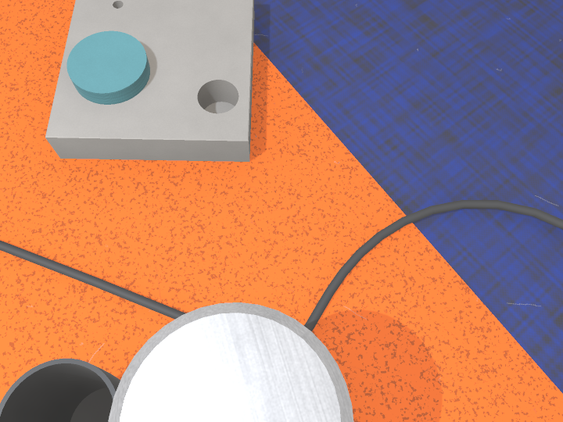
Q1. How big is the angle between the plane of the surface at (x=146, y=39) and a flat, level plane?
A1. 0°.

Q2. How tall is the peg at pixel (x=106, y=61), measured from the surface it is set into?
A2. 1 cm.

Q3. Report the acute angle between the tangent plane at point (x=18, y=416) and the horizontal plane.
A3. 89°.

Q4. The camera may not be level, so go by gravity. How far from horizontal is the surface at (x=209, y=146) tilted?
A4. 90°.

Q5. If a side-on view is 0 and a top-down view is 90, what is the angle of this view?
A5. 66°.

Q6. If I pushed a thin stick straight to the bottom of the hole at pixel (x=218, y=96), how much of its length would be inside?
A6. 2 cm.

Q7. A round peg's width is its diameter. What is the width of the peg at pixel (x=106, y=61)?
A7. 4 cm.

